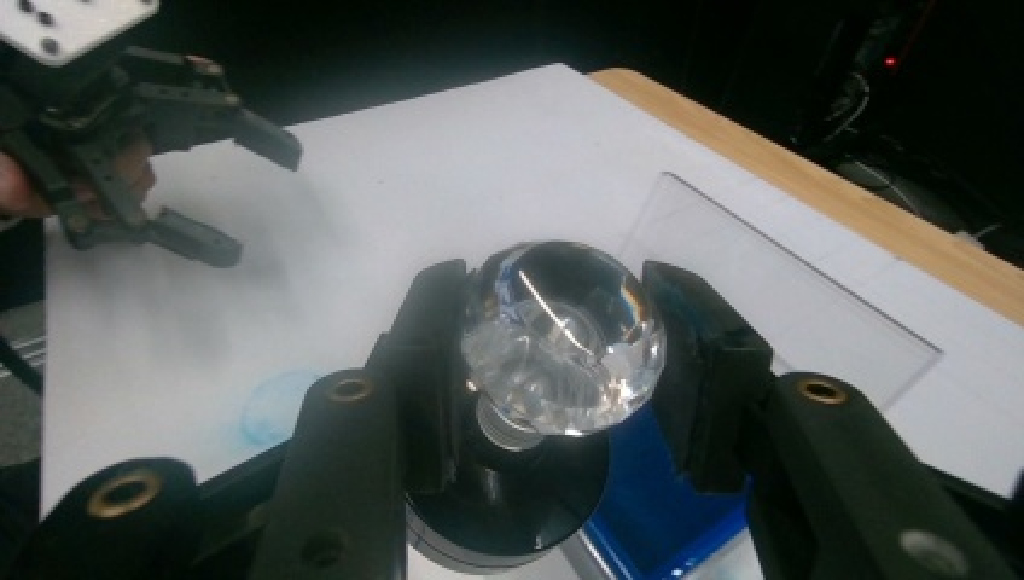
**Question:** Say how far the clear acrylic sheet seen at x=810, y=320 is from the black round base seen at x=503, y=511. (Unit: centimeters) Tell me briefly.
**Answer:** The distance is about 15.9 cm.

